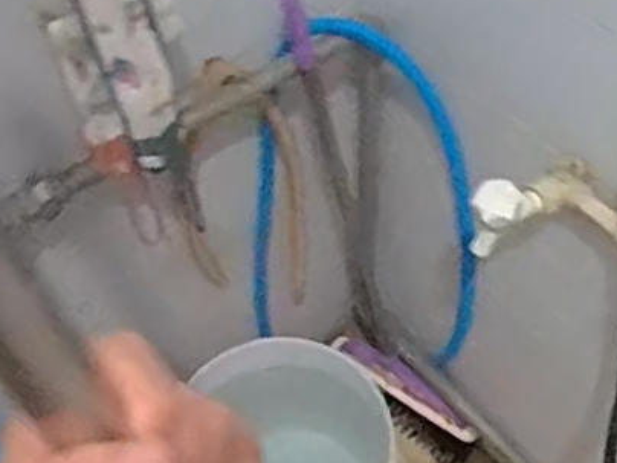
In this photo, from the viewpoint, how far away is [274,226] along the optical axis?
1.196m

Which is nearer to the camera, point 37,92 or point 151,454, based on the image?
point 151,454

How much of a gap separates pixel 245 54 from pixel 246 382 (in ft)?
1.463

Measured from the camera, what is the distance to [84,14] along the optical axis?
715 millimetres

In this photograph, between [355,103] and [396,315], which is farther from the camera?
[396,315]

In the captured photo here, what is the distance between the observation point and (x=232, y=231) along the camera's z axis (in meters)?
1.156

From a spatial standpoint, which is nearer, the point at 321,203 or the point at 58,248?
the point at 58,248

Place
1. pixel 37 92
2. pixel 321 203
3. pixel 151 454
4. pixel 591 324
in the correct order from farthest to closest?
pixel 321 203 > pixel 591 324 > pixel 37 92 > pixel 151 454

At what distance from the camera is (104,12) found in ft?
2.380

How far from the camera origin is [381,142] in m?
1.168

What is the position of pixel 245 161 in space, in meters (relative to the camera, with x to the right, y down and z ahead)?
(-0.077, -0.085, 1.079)

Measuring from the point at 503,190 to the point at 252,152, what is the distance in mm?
362

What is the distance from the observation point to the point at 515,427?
1.321 metres

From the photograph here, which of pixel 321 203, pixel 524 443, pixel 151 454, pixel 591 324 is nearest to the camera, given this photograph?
pixel 151 454

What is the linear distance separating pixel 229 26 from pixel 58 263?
0.325 metres

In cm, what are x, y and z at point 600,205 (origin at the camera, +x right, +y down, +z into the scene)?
(27.7, -2.4, 84.6)

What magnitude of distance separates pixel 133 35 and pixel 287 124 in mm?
348

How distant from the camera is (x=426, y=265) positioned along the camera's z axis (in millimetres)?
1361

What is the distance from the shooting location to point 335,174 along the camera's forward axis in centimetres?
116.6

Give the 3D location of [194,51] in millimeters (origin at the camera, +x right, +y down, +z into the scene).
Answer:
(-123, -193, 961)

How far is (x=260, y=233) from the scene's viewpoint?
3.879ft

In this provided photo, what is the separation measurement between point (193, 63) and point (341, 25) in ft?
0.542
